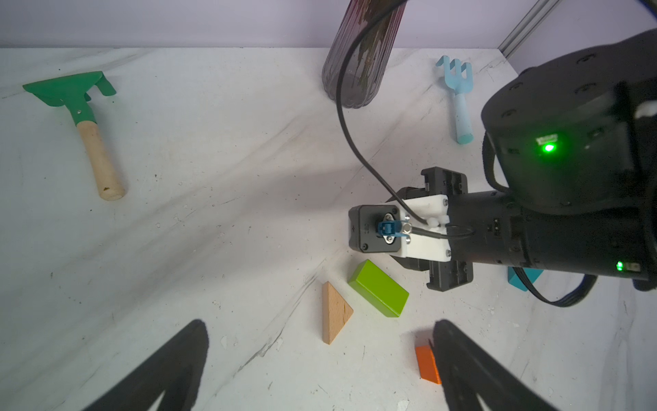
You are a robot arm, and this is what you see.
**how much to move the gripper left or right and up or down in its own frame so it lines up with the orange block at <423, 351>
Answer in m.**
The gripper should go 0.115 m right and 0.173 m down.

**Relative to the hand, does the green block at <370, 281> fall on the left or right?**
From what I can see, right.

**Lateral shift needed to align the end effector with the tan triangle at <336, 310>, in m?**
0.014 m right, more or less.

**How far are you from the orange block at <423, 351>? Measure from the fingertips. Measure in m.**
About 0.231 m from the orange block at <423, 351>.

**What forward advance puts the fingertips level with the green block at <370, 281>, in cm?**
Around 13.4 cm forward.

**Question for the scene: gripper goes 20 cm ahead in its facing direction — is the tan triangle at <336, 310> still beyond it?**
no

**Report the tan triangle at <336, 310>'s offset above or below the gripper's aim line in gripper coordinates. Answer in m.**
Shift 0.117 m down.

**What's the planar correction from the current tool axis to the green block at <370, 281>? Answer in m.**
Aligning the claw with the green block at <370, 281> in the tool frame takes 0.054 m right and 0.106 m down.

